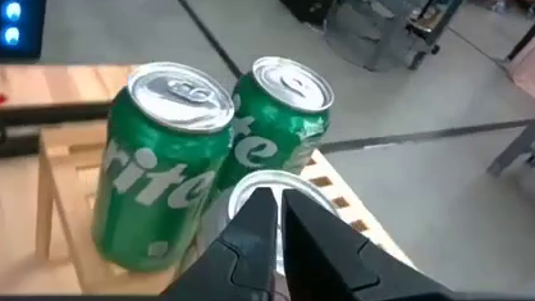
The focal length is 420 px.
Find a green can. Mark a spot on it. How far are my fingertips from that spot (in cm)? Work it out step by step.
Where the fingertips would meet: at (287, 209), depth ≈ 10.9 cm
Green can: at (170, 109), depth ≈ 19.9 cm
Ahead = object depth − fingertip depth = 19.9 − 10.9 = 9.0 cm
Right of the fingertips ≈ -4.7 cm
Down from the fingertips ≈ -3.2 cm
Total distance = √(ahead² + right² + down²) = √(9.0² + (-4.7)² + (-3.2)²) = 10.6 cm
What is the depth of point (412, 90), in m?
3.218
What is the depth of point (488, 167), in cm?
272.2
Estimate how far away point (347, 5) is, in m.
3.649
